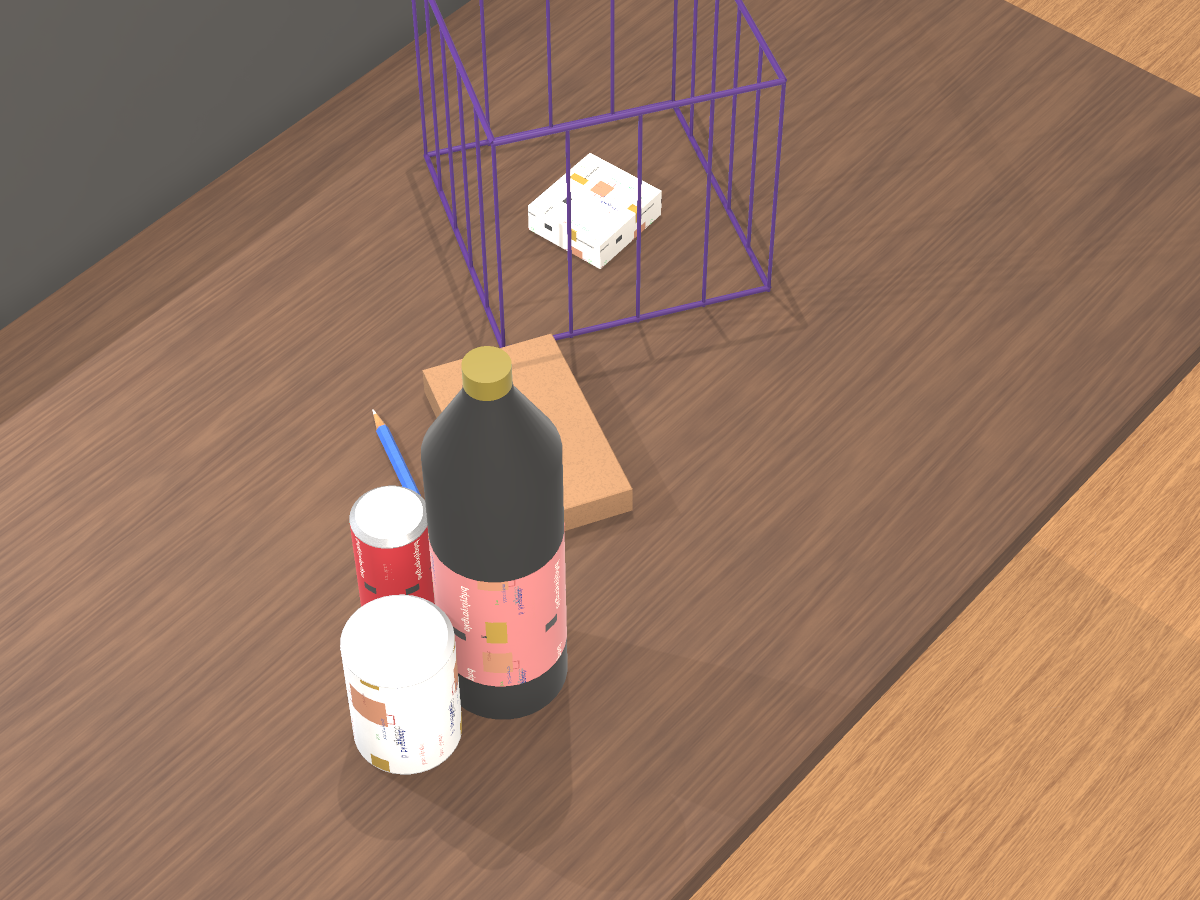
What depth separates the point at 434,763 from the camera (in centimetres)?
154.2

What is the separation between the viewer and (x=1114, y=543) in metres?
2.854

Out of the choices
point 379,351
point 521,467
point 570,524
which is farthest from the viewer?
point 379,351

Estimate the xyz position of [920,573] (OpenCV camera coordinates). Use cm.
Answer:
(23.1, 8.9, 165.5)

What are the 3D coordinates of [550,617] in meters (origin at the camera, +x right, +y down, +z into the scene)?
(-0.033, 0.110, 1.513)

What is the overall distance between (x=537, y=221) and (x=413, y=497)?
1.352 ft

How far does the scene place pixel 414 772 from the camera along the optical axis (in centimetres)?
154.0

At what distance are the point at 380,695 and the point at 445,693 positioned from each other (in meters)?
0.047

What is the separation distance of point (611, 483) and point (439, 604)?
0.214 m

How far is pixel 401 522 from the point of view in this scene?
1.516 m

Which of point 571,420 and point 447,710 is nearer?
point 447,710

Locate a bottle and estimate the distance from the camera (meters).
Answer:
(498, 539), 1.424 meters

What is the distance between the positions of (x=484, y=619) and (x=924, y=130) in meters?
0.706

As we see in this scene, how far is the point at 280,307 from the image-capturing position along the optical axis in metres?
1.831

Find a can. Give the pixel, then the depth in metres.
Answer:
(402,683), 1.464 metres

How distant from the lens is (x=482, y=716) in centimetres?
157.6

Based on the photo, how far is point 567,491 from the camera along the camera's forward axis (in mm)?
1672

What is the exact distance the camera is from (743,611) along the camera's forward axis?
163.4 cm
